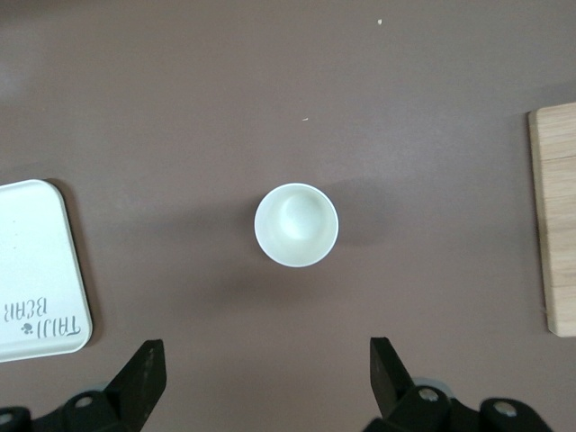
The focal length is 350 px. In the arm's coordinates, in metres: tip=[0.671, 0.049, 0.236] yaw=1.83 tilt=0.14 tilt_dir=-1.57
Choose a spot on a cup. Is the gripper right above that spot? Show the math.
Cup: at (297, 216)
Spot straight below the gripper: (299, 268)
Gap right in the picture ≈ -0.011 m
Gap up in the picture ≈ 0.042 m
Picture right, in the arm's axes = (cos(yaw), sin(yaw)) = (cos(1.83), sin(1.83)) = (-0.256, 0.967)
Picture up, in the arm's axes = (-sin(yaw), cos(yaw)) = (-0.967, -0.256)
Move = gap right × picture right + gap up × picture up = -0.011 × (-0.256, 0.967) + 0.042 × (-0.967, -0.256) = (-0.038, -0.021) m
New position = tip + move = (0.671, 0.049) + (-0.038, -0.021) = (0.633, 0.028) m
Length of the move = √((-0.038)² + (-0.021)²) = 0.043 m
Lined up (within 0.02 m)? 0.043 ≥ 0.02, so no
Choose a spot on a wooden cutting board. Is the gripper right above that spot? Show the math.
Wooden cutting board: at (553, 123)
Spot straight below the gripper: (299, 268)
Gap right in the picture ≈ 0.247 m
Gap up in the picture ≈ 0.135 m
Picture right, in the arm's axes = (cos(yaw), sin(yaw)) = (cos(1.83), sin(1.83)) = (-0.256, 0.967)
Picture up, in the arm's axes = (-sin(yaw), cos(yaw)) = (-0.967, -0.256)
Move = gap right × picture right + gap up × picture up = 0.247 × (-0.256, 0.967) + 0.135 × (-0.967, -0.256) = (-0.194, 0.204) m
New position = tip + move = (0.671, 0.049) + (-0.194, 0.204) = (0.477, 0.253) m
Length of the move = √((-0.194)² + 0.204²) = 0.282 m
Lined up (within 0.02 m)? 0.282 ≥ 0.02, so no
